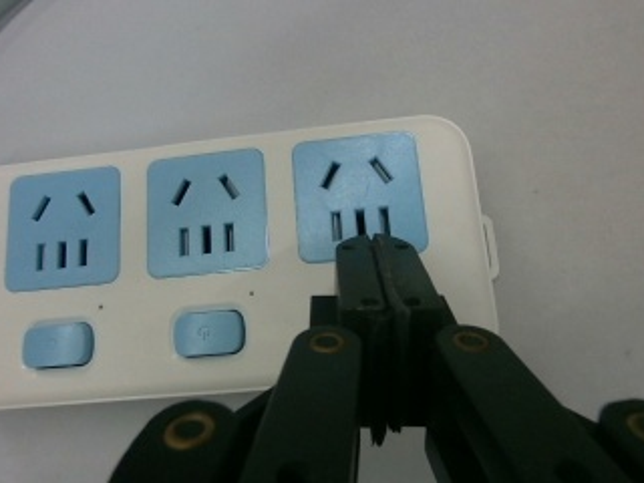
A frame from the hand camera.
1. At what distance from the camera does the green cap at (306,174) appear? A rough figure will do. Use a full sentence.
I can't answer that: there isn't a green cap in the photo.
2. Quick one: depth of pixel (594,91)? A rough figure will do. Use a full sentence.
The camera is separated from pixel (594,91) by 15cm.
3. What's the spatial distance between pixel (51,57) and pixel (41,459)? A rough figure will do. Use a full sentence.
In the real scene, pixel (51,57) and pixel (41,459) are separated by 15cm, point to point.
